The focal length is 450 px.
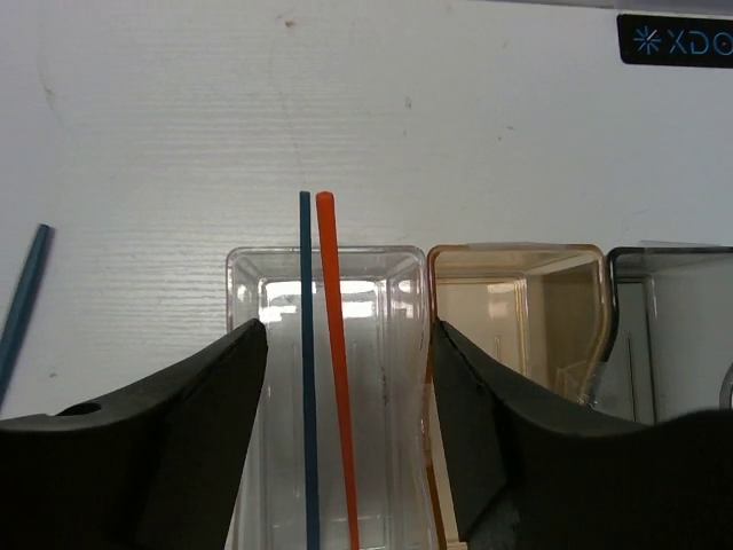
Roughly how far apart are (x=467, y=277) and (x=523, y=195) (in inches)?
2.46

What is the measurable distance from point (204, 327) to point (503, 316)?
0.16 meters

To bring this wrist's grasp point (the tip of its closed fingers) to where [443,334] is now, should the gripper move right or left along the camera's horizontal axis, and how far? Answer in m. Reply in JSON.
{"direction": "right", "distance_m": 0.029}

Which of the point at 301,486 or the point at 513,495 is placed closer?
the point at 513,495

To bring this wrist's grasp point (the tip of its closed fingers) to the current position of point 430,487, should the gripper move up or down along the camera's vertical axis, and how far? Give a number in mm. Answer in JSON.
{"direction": "down", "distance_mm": 72}

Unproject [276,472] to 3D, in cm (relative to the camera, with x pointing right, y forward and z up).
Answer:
(-4.7, 23.1, -9.9)

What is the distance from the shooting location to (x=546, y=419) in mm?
71

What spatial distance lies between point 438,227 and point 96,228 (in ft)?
0.60

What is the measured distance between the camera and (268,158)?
0.25m

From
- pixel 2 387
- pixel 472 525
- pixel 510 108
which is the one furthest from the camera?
pixel 510 108

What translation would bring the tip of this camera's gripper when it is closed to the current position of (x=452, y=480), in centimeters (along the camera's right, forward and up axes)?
(2.9, -3.3, -3.5)

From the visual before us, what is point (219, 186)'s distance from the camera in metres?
0.24

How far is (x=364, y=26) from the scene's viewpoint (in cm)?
26.2

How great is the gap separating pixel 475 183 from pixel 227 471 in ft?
0.69

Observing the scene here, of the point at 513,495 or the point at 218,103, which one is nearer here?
the point at 513,495

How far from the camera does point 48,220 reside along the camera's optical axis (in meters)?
0.23

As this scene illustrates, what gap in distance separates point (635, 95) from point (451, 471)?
0.28 metres

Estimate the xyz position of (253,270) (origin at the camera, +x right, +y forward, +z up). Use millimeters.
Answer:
(-55, 218, 5)

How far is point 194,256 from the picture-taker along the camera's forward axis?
0.24m

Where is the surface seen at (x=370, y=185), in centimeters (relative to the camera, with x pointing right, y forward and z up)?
(0.2, 25.3, 5.5)

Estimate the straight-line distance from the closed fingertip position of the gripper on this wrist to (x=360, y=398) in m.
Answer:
0.10

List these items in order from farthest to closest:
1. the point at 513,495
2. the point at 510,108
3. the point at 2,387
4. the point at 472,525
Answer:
the point at 510,108 → the point at 2,387 → the point at 472,525 → the point at 513,495

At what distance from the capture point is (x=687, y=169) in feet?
0.93

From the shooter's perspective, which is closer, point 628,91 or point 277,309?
point 277,309

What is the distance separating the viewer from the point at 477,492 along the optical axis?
0.301 ft

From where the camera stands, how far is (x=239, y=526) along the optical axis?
0.23 metres

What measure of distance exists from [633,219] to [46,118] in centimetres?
33.8
